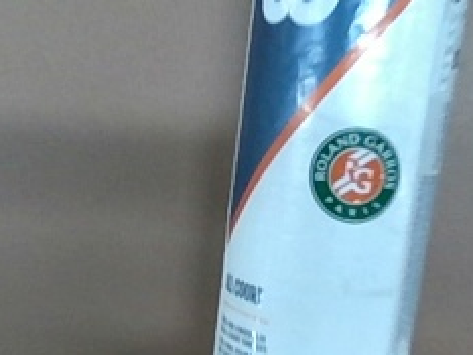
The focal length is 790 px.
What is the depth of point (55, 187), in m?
0.328
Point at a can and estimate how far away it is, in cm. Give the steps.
Position in the image: (335, 191)
Edges: (236, 157), (438, 180)
Apparent size = sqrt((438 - 236)^2 + (180 - 157)^2) = 203 px
Real size ≈ 7.0 cm
Distance = focal length * real size / apparent size = 790 * 7.0 / 203 = 27.2 cm
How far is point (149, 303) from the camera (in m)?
0.338
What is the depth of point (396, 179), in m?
0.258
